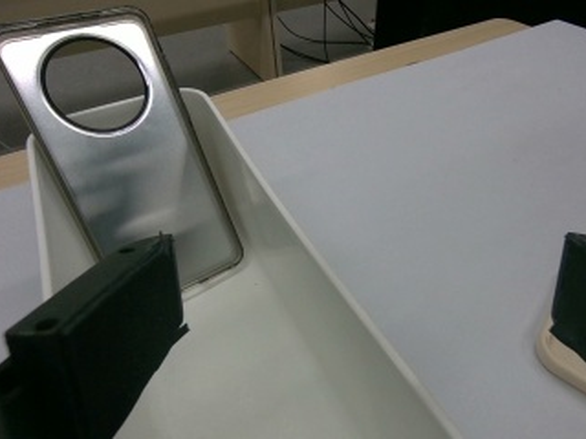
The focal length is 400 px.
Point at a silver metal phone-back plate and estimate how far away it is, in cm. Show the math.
Position in the image: (130, 172)
Edge pixels: (54, 173), (187, 116)
Size in pixels = sqrt((187 - 54)**2 + (173 - 116)**2) = 145 px
True size ~ 7.8 cm
Distance = focal length * true size / size in pixels = 400 * 7.8 / 145 = 21.5 cm
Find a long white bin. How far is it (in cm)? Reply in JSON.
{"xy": [282, 370], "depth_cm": 21.6}
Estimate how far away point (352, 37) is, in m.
2.126
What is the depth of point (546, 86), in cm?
44.9
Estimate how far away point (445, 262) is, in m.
0.271
